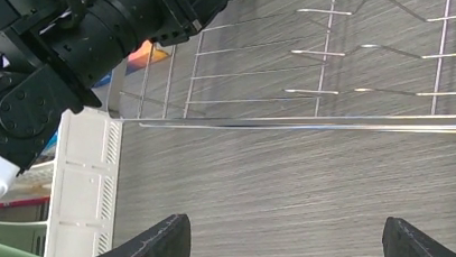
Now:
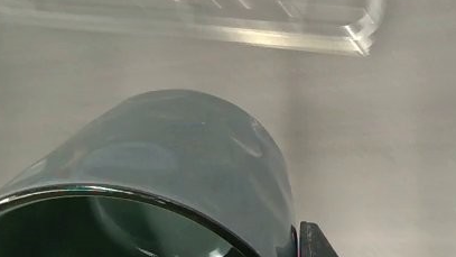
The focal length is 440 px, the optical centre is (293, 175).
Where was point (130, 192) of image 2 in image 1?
moved
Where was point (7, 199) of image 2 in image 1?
moved
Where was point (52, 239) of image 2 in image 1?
moved
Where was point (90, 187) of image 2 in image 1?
moved
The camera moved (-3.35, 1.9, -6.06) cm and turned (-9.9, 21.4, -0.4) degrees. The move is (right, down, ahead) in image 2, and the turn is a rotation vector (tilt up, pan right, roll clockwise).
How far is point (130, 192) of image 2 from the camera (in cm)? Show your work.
Same point in image 1: it moved, so can't triangulate
Depth by eye ≈ 9.1 cm
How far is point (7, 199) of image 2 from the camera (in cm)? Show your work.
Same point in image 1: it moved, so can't triangulate
Depth by eye ≈ 9.0 cm
